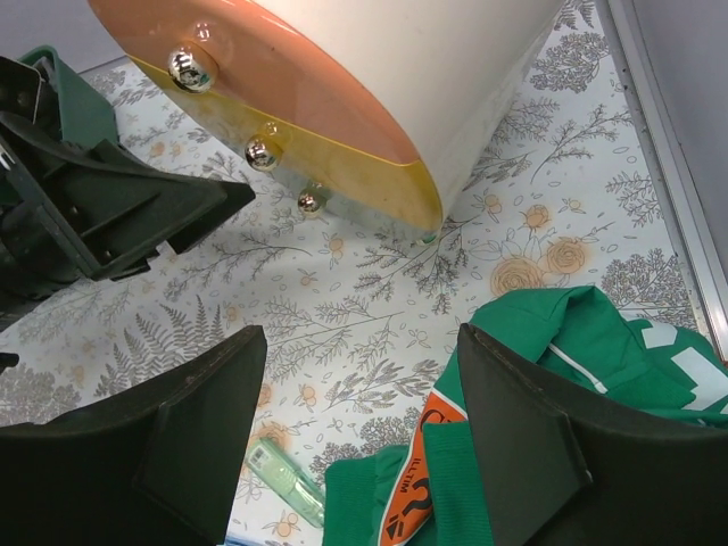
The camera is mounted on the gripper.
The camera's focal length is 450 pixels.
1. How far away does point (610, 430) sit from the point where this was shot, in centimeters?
6 cm from the camera.
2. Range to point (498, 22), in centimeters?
About 21 cm from the camera.
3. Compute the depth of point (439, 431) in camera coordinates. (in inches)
The camera is 10 in from point (439, 431).
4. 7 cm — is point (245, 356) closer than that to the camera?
nope
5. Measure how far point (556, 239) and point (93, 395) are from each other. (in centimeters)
Estimated: 45 cm.
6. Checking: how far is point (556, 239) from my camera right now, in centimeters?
About 35 cm from the camera.
